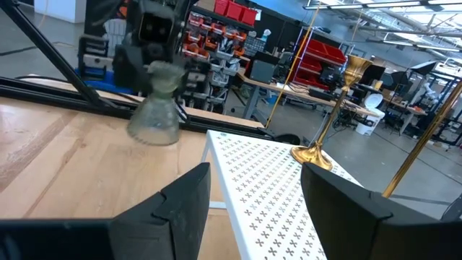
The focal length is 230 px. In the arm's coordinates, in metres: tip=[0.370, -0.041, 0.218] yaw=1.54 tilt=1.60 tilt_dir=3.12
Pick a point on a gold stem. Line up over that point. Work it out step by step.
Gold stem: pixel (440, 115)
Spot straight below the gripper: below the picture
Offset right in the picture ≈ 0.168 m
Offset up in the picture ≈ 0.102 m
Picture right, in the arm's axes = (cos(yaw), sin(yaw)) = (cos(1.54), sin(1.54)) = (0.031, 1.000)
Picture up, in the arm's axes = (-sin(yaw), cos(yaw)) = (-1.000, 0.031)
Move = offset right · picture right + offset up · picture up = 0.168 · (0.031, 1.000) + 0.102 · (-1.000, 0.031) = (-0.097, 0.171) m
Target = tip + move = (0.370, -0.041) + (-0.097, 0.171) = (0.273, 0.130) m
Length of the move = √((-0.097)² + 0.171²) = 0.197 m
Already lined up (within 0.02 m)? 0.197 ≥ 0.02, so no
